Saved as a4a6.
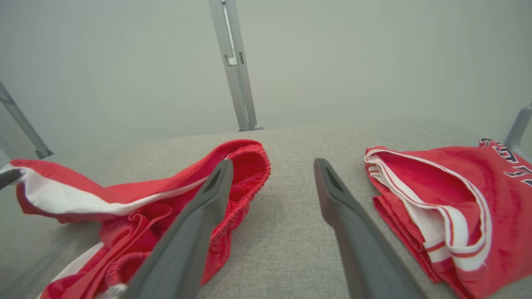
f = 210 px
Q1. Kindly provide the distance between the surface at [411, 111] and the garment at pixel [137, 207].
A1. 83.6 cm

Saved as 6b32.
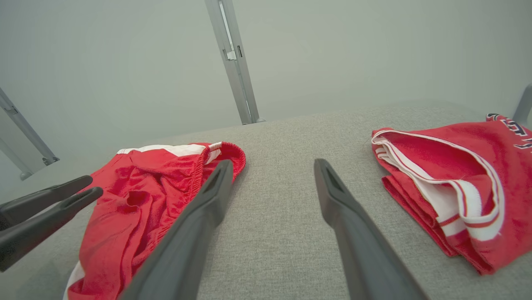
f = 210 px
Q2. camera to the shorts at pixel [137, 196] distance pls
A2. 25.7 cm

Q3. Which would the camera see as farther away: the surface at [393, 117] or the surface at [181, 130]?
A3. the surface at [181, 130]

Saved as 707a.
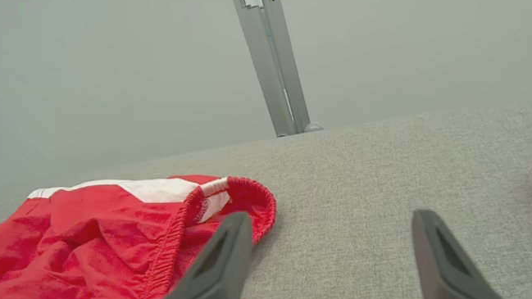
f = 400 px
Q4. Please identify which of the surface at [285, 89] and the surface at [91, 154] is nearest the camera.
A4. the surface at [285, 89]

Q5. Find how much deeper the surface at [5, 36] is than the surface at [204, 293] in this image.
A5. 71.5 cm

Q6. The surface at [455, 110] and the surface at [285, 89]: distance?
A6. 39.2 cm

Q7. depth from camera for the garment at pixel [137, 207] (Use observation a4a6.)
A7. 18.7 cm

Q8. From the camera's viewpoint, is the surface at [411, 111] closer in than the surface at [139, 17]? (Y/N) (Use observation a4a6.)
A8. N

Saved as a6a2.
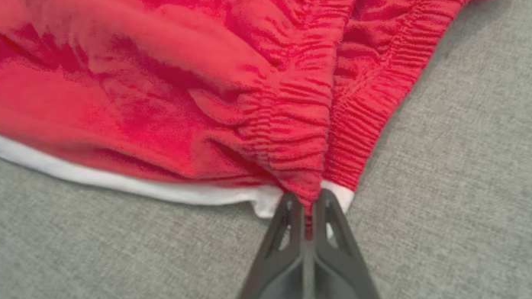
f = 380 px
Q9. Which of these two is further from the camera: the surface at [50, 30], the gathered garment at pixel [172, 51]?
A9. the surface at [50, 30]

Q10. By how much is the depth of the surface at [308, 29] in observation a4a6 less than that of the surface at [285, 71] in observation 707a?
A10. 14.1 cm

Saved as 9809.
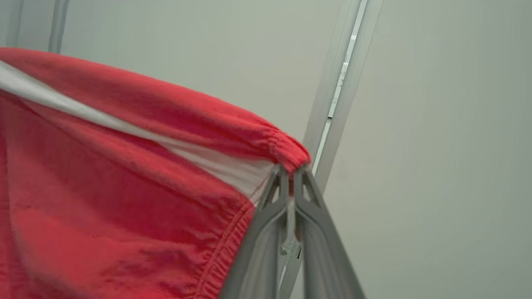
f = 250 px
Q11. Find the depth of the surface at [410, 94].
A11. 42.5 cm

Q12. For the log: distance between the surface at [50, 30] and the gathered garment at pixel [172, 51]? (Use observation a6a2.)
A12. 6.6 cm

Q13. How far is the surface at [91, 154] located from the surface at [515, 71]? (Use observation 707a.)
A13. 83.8 cm

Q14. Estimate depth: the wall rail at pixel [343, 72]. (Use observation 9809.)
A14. 47.4 cm

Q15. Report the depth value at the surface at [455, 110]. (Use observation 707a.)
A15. 41.0 cm

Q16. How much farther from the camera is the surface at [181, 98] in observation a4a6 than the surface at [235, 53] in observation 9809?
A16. 18.1 cm

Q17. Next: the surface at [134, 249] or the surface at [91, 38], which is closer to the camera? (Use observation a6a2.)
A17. the surface at [134, 249]

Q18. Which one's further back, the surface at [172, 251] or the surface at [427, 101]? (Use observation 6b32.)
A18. the surface at [427, 101]

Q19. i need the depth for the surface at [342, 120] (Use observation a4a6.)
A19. 74.7 cm

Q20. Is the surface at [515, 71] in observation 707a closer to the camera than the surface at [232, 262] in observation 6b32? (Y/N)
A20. N

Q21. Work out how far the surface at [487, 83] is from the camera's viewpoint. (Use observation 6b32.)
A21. 65.6 cm

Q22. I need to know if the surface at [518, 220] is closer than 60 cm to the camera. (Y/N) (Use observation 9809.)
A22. Y

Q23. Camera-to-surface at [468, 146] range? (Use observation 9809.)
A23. 39.7 cm

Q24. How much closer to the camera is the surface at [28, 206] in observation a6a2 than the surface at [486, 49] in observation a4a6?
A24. 45.5 cm

